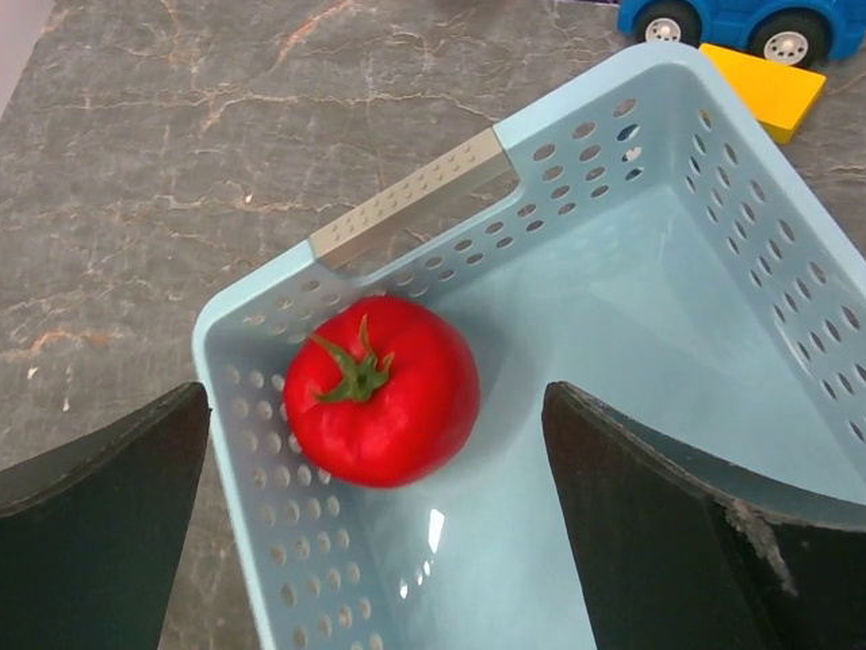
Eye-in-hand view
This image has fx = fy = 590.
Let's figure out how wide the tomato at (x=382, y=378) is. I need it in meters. 0.076
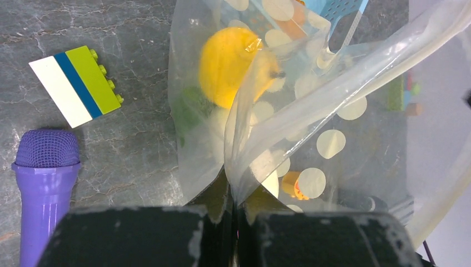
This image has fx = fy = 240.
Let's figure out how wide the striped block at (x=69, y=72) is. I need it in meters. 0.053
